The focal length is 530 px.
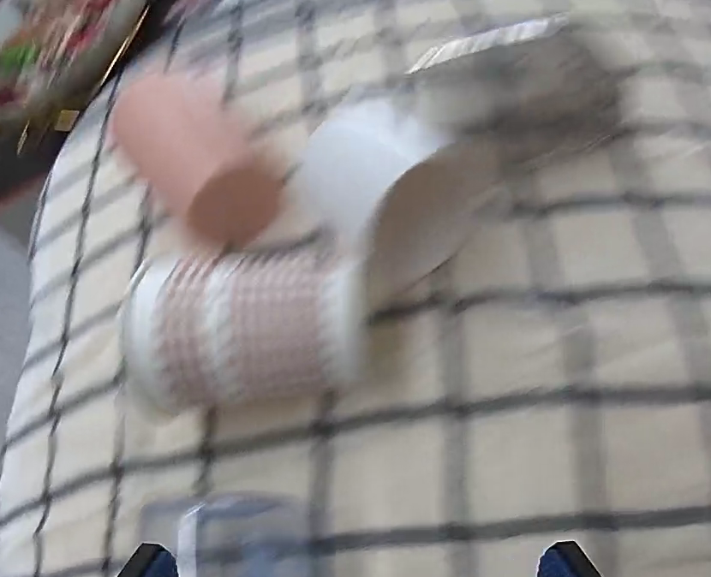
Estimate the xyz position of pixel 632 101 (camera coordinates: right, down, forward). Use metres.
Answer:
(0.157, -0.118, 0.265)

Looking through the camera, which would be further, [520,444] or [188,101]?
[188,101]

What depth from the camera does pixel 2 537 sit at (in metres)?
0.250

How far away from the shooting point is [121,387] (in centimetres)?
26.8

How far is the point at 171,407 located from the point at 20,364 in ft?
3.555

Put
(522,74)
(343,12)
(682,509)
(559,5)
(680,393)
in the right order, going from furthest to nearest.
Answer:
(343,12) → (559,5) → (522,74) → (680,393) → (682,509)

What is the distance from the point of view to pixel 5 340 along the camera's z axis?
1.094m

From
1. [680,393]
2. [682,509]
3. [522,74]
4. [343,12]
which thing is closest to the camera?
[682,509]

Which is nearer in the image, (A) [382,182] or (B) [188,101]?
(A) [382,182]

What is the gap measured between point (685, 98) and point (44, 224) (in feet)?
1.497

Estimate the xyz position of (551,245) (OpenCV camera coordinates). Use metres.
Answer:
(0.091, -0.023, 0.238)

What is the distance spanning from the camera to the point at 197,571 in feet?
0.682

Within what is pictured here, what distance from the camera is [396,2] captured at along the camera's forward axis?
364 millimetres

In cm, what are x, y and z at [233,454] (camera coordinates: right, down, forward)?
(-5.7, 7.5, 23.2)

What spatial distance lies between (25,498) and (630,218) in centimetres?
37.1

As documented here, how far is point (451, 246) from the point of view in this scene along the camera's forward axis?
0.245 meters

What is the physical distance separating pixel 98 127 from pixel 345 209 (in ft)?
1.025

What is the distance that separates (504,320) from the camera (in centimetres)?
22.6

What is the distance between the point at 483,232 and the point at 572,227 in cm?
4.4

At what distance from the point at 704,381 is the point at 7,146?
0.877 meters

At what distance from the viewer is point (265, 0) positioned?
1.390ft

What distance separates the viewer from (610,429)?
0.190 m

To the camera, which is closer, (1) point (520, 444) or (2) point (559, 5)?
(1) point (520, 444)
